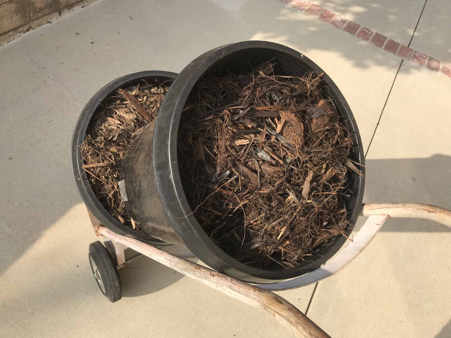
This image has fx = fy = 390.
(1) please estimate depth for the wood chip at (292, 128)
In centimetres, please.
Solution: Around 78.1 cm.
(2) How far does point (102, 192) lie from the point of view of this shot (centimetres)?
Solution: About 111.1 cm.
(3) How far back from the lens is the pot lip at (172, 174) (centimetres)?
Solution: I'd estimate 69.1 cm.
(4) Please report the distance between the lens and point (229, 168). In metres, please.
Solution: About 0.758 m from the camera.
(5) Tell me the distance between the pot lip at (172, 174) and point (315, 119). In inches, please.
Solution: About 12.7 in.
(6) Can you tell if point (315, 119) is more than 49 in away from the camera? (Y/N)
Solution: N
